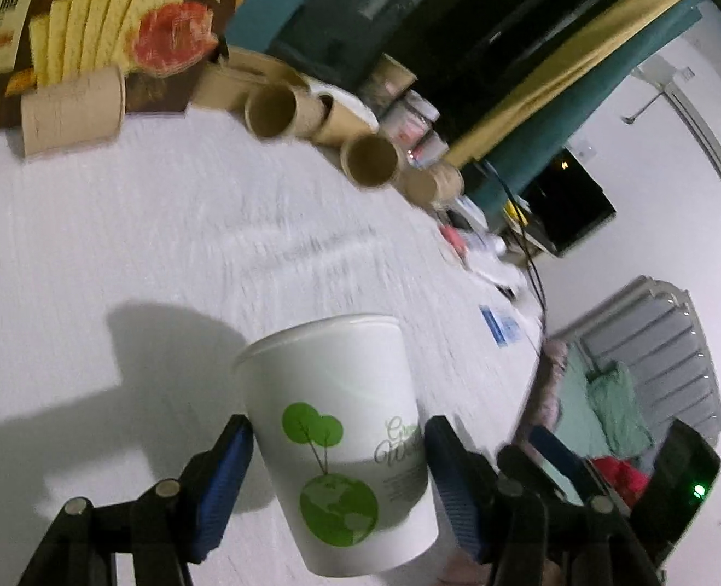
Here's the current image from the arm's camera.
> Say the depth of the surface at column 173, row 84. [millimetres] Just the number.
251
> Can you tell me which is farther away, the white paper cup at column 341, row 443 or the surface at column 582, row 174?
surface at column 582, row 174
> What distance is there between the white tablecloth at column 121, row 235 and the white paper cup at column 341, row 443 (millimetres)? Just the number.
192
